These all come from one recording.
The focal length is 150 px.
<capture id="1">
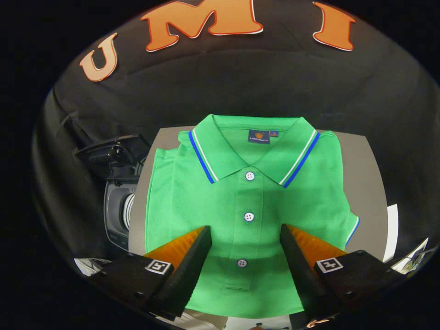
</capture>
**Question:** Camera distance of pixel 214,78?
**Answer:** 46 centimetres

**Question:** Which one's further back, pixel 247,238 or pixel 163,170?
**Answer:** pixel 163,170

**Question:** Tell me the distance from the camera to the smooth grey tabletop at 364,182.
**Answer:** 17 centimetres

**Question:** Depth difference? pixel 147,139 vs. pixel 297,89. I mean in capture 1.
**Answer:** 43 centimetres

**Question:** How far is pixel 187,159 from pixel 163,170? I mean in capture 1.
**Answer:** 4 centimetres

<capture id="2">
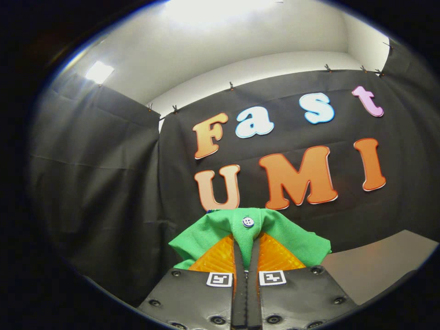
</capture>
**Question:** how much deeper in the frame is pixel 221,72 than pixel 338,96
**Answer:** 168 centimetres

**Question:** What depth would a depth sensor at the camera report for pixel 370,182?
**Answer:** 48 centimetres

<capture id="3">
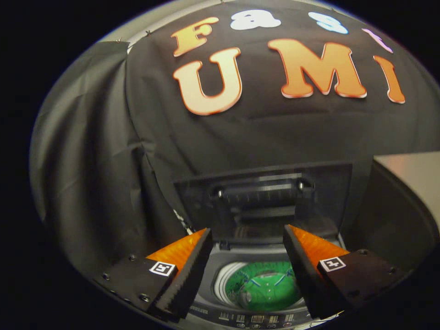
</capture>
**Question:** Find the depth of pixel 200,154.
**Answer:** 71 centimetres

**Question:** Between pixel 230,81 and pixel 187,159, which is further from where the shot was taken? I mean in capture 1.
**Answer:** pixel 230,81

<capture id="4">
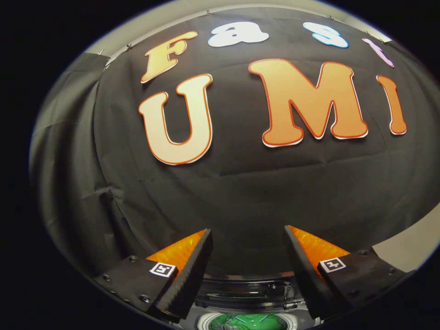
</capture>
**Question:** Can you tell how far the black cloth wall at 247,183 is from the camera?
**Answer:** 45 centimetres

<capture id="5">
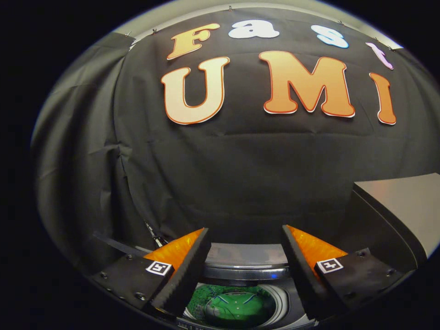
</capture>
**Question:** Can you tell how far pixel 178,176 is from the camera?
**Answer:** 68 centimetres

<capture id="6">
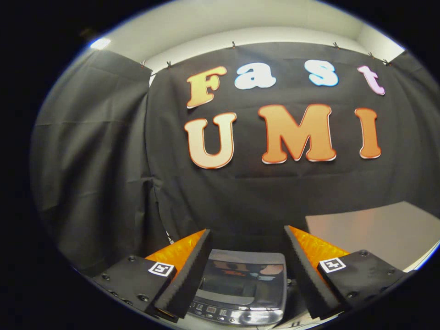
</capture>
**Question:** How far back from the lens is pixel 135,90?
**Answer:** 85 centimetres

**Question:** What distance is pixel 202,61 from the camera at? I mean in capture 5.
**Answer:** 50 centimetres

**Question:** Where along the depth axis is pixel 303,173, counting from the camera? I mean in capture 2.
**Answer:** 67 centimetres

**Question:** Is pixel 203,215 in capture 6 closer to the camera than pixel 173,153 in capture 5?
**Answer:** no

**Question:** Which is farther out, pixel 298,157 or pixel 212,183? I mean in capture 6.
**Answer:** pixel 212,183

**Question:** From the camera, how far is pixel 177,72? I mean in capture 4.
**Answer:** 46 centimetres

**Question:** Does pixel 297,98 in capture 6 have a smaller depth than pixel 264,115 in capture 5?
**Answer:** no

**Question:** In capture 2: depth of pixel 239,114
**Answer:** 104 centimetres

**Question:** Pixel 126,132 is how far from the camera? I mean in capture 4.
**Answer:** 57 centimetres

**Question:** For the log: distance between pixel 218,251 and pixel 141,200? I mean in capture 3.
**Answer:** 51 centimetres

